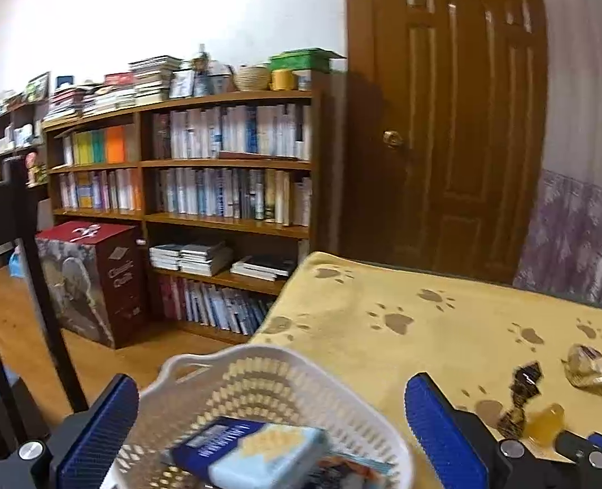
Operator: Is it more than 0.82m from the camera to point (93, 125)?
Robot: yes
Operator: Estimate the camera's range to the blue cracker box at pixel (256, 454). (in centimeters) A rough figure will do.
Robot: approx. 16cm
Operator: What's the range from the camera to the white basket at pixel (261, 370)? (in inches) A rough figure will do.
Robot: approx. 10in
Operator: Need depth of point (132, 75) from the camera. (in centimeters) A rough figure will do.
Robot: approx. 131cm
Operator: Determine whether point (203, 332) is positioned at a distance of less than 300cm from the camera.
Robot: yes
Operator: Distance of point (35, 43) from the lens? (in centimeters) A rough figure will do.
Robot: approx. 172cm
